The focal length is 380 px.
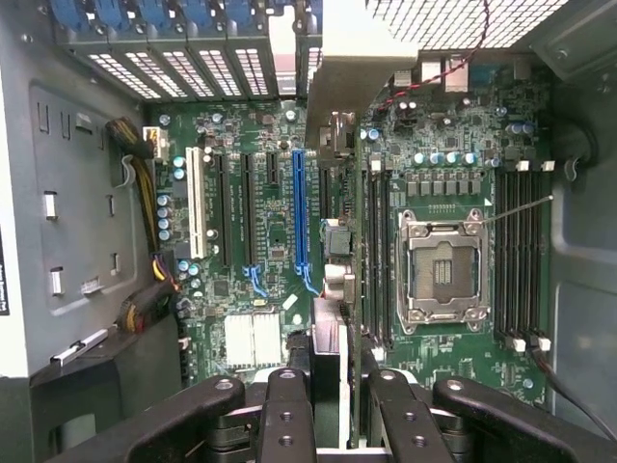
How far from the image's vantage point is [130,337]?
0.757ft

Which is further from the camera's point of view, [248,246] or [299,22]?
[248,246]

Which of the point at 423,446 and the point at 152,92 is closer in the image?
the point at 423,446

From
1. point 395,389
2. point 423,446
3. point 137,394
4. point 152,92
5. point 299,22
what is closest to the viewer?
point 423,446

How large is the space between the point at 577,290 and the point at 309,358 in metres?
0.259

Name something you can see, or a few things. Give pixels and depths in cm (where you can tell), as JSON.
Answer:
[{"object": "gpu", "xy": [331, 318]}, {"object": "open CPU socket", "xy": [442, 265], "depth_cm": 31.0}, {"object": "motherboard", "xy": [270, 231], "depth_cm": 30.7}]

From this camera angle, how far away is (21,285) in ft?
0.544

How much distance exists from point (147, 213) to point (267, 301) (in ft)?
0.383

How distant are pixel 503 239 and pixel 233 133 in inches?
9.25

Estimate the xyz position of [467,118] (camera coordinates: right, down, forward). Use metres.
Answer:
(0.129, -0.095, 0.304)

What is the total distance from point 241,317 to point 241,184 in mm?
107

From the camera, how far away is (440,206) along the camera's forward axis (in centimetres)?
30.8

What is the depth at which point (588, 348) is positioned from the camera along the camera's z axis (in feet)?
0.909

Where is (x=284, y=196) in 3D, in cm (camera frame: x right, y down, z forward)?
(-1.8, -3.2, 30.5)

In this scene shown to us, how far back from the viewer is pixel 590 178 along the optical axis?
0.895 feet

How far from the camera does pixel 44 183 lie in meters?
0.183

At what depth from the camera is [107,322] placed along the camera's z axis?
0.236 m

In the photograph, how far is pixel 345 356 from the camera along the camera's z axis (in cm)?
12.5
